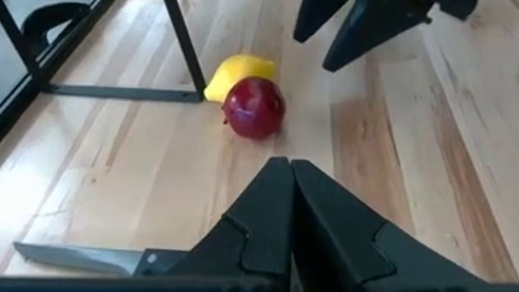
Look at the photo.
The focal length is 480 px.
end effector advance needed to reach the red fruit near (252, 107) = 23.9 centimeters.
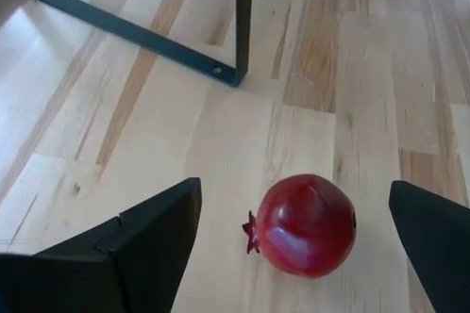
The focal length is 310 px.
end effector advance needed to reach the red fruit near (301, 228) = 1.5 centimeters.
